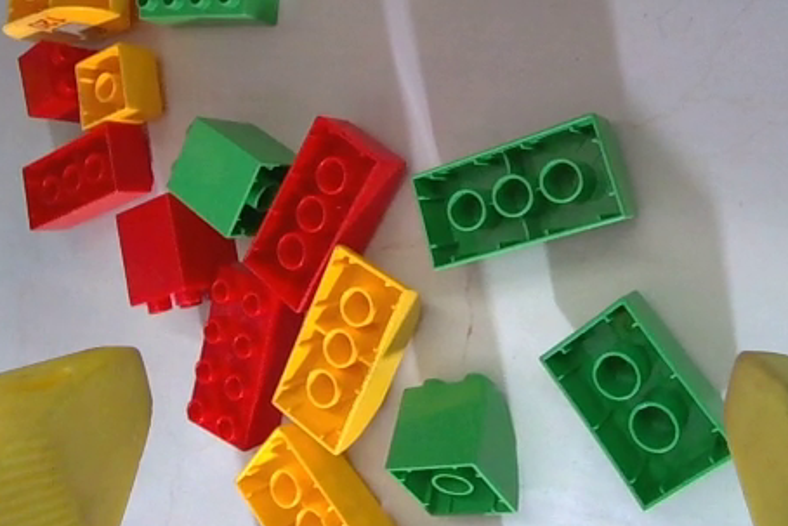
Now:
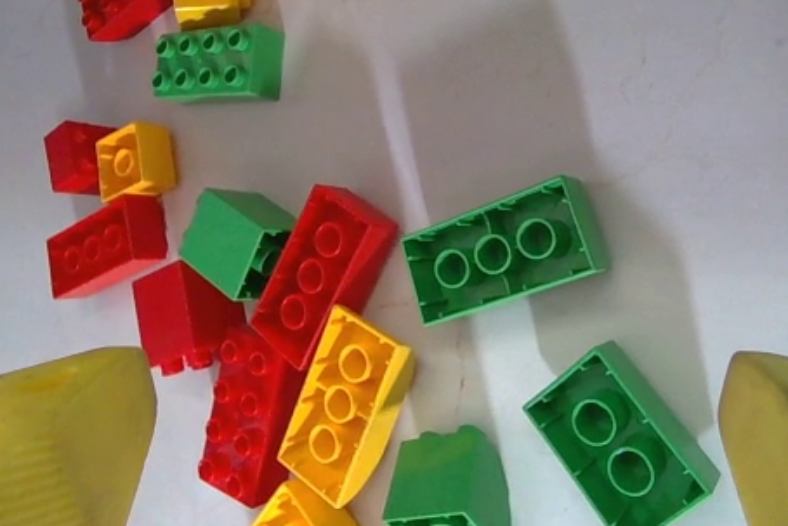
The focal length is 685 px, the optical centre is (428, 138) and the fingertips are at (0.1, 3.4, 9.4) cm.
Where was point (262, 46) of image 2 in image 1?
out of view
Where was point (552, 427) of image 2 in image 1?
[570, 379]
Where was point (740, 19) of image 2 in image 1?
out of view
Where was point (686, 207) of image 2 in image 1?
[723, 153]
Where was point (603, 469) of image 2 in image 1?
[623, 424]
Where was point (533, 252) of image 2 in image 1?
[557, 195]
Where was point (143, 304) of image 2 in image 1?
[127, 239]
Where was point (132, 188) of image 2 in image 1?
[115, 115]
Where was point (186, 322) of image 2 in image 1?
[175, 258]
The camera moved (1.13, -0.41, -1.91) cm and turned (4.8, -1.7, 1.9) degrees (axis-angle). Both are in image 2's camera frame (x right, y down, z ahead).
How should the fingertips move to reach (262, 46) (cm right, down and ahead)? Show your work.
Match in image 1: out of view, so can't triangulate
Estimated depth ≈ 30.1 cm
Right of the camera = (x - centre x) · depth / focal length = (262 - 428) · 30.1 / 685 = -7.3 cm
Down from the camera = (y - centre y) · depth / focal length = (46 - 138) · 30.1 / 685 = -4.0 cm
From the fingertips = (right, down, depth) - fingertips = (-7.3, -4.0, 30.1) - (0.1, 3.4, 9.4) = (-7.4, -7.4, 20.7) cm
If I closed now, would that point be between the fingertips? no
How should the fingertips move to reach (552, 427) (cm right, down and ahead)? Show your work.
Match in image 1: (570, 379)
Lens distortion: small
With the camera's turn undone = (570, 379) rotated by (-4.8, 1.7, -1.9) degrees = (606, 442)
Disparity in x = 606 - 552 = 54 px
Pixels from centre = 606 - 428 = 178 px
Depth = (focal length · move right - pixels from centre · move ahead) / disparity = (685 · 1.13 - 178 · (-1.91)) / 54 = (774.05 - (-339.98)) / 54 = 1114.03 / 54 = 20.6 cm
Right of the camera = (x - centre x) · depth / focal length = (552 - 428) · 20.6 / 685 = 3.7 cm
Down from the camera = (y - centre y) · depth / focal length = (427 - 138) · 20.6 / 685 = 8.7 cm
From the fingertips = (right, down, depth) - fingertips = (3.7, 8.7, 20.6) - (0.1, 3.4, 9.4) = (3.6, 5.3, 11.2) cm
If I closed now, would that point be between the fingertips? no
